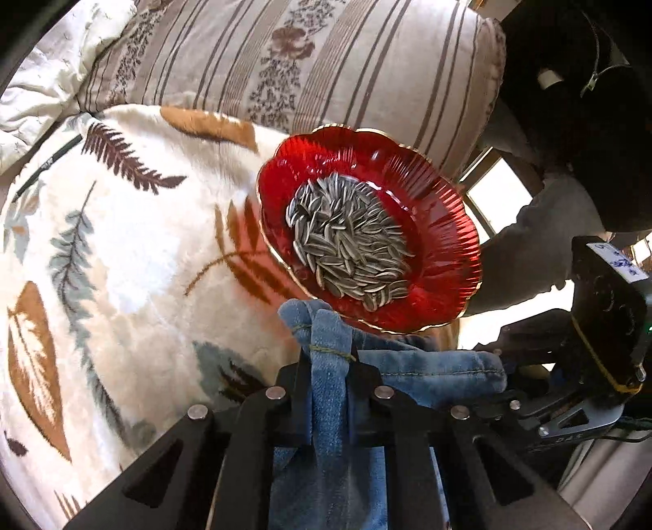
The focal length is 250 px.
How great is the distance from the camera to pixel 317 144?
21.7 cm

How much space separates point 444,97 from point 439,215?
5.59 inches

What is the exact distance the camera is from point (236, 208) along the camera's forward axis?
0.666 feet

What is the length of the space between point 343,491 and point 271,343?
11.6 centimetres

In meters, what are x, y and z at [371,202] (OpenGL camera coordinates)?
(0.047, 0.077, -0.240)

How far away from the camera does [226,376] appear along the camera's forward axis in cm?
15.6

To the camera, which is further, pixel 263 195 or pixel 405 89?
pixel 405 89

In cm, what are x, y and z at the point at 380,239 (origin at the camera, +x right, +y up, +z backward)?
(5.1, 3.7, -22.5)

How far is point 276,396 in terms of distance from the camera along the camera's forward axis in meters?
0.079

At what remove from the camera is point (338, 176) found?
0.239m

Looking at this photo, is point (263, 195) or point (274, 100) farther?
point (274, 100)

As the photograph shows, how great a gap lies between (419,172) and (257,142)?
167mm

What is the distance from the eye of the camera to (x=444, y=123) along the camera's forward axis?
21.8 cm

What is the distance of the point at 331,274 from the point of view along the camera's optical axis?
0.643 feet

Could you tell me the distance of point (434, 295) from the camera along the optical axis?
7.98 inches

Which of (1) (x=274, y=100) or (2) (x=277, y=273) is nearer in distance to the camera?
(2) (x=277, y=273)

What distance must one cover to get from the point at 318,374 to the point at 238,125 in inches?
8.82
